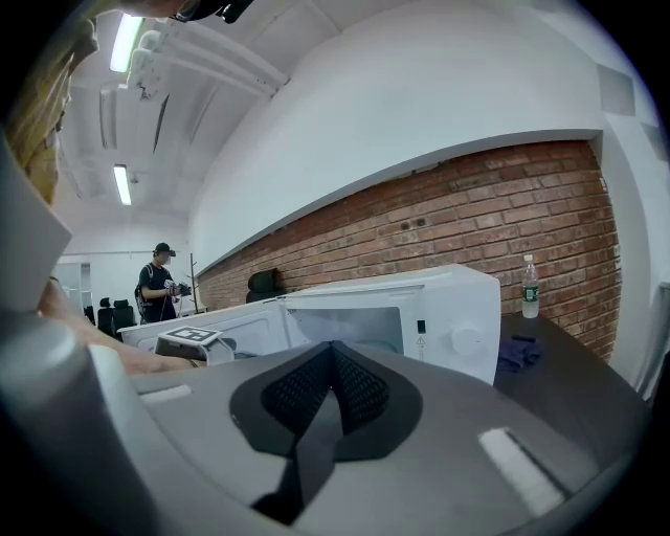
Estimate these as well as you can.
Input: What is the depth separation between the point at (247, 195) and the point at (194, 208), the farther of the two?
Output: About 1.59 metres
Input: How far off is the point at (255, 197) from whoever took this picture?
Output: About 1.13 metres
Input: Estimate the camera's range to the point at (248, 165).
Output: About 1.21 metres
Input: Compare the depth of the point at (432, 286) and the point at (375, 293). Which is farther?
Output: The point at (375, 293)
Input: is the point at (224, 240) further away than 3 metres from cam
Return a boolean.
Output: False
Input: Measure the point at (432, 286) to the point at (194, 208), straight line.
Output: About 4.46 metres
